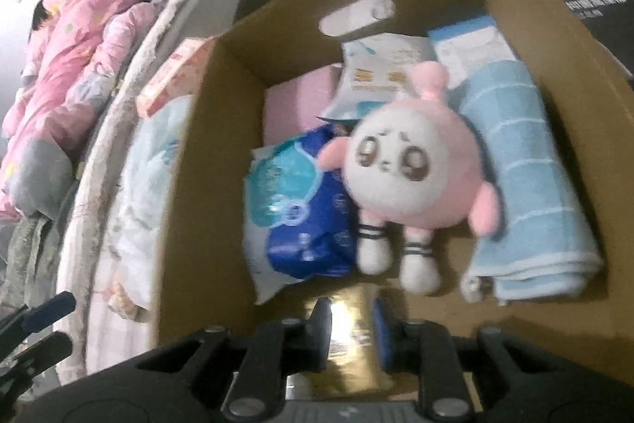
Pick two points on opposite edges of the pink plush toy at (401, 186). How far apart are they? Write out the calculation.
True size ≈ 8.7 cm
Edge pixels: (358, 204), (479, 157)
Apparent size = √((479 - 358)² + (204 - 157)²) = 130 px
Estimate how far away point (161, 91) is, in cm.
49.5
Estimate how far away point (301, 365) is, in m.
0.089
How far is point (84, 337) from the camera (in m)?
0.410
